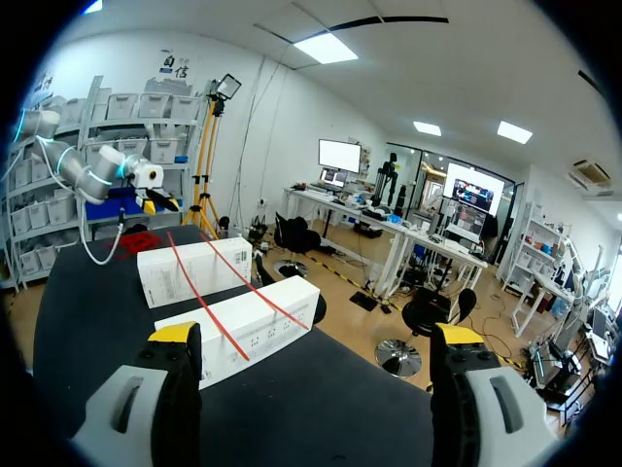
Please estimate how far the surface at (328,202) lies from the surface at (175,134). Answer in m. Tell me briefly. -> Approximately 1.63 m.
Distance of the surface at (328,202) from the lens? Answer in m. Tell me briefly. -> Maybe 2.08 m.
distance from camera to the surface at (147,171)? Answer in m. Tell me briefly. -> Roughly 0.38 m.
What's the extra depth of the surface at (383,109) beyond the surface at (455,227)? Answer in m. Tell me briefly. -> Close to 1.84 m.
Which object lies further away from the lens, the surface at (443,194) or the surface at (409,184)? Tell me briefly. -> I'd go with the surface at (409,184).
I'd like the distance from the camera to the surface at (175,134). Answer in m. Tell me briefly. -> About 1.25 m.
how far away is the surface at (443,194) from the surface at (455,227)
Answer in m. Tell me briefly. -> That's roughly 0.35 m.
